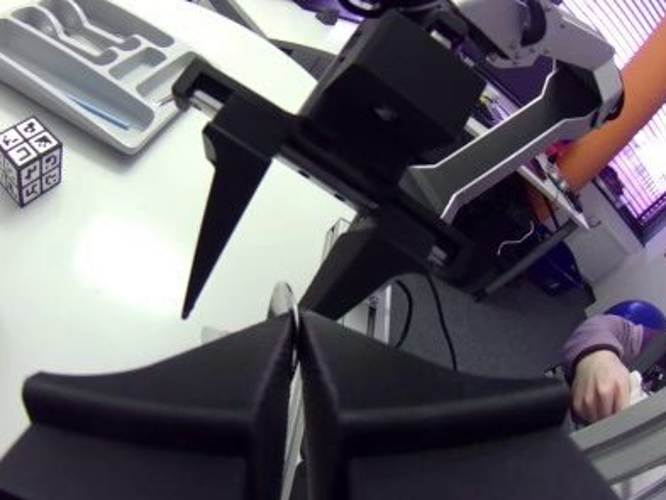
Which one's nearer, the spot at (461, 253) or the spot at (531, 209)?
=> the spot at (461, 253)
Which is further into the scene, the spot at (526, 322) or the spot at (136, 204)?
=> the spot at (526, 322)
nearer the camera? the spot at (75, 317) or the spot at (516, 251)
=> the spot at (75, 317)
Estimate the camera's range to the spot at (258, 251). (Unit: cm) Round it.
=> about 46 centimetres
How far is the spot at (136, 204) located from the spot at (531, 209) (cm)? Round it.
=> about 175 centimetres
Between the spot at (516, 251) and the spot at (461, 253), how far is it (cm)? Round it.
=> about 200 centimetres
